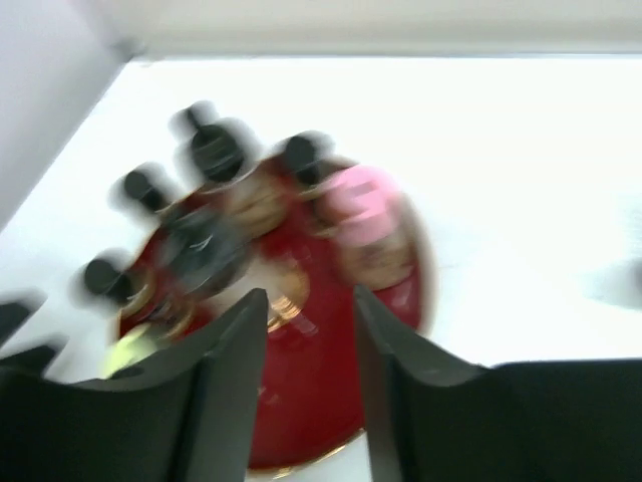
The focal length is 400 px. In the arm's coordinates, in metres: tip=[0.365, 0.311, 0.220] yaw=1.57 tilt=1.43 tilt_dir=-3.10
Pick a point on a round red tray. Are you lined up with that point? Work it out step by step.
Round red tray: pixel (311, 414)
Going straight down, the gripper lands at: (381, 395)
Gap right in the picture ≈ -0.057 m
Gap up in the picture ≈ -0.012 m
Picture right, in the arm's axes = (cos(yaw), sin(yaw)) = (cos(1.57), sin(1.57)) = (0.001, 1.000)
Picture up, in the arm's axes = (-sin(yaw), cos(yaw)) = (-1.000, 0.001)
Move = gap right × picture right + gap up × picture up = -0.057 × (0.001, 1.000) + (-0.012) × (-1.000, 0.001) = (0.012, -0.057) m
Target = tip + move = (0.365, 0.311) + (0.012, -0.057) = (0.377, 0.254) m
Length of the move = √(0.012² + (-0.057)²) = 0.058 m
Lined up (within 0.02 m)? 0.058 ≥ 0.02, so no
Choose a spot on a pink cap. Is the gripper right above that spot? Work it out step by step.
Pink cap: pixel (375, 223)
Going straight down, the gripper lands at: (381, 395)
Gap right in the picture ≈ 0.018 m
Gap up in the picture ≈ 0.090 m
Picture right, in the arm's axes = (cos(yaw), sin(yaw)) = (cos(1.57), sin(1.57)) = (0.001, 1.000)
Picture up, in the arm's axes = (-sin(yaw), cos(yaw)) = (-1.000, 0.001)
Move = gap right × picture right + gap up × picture up = 0.018 × (0.001, 1.000) + 0.090 × (-1.000, 0.001) = (-0.090, 0.018) m
Target = tip + move = (0.365, 0.311) + (-0.090, 0.018) = (0.275, 0.329) m
Length of the move = √((-0.090)² + 0.018²) = 0.092 m
Lined up (within 0.02 m)? 0.092 ≥ 0.02, so no
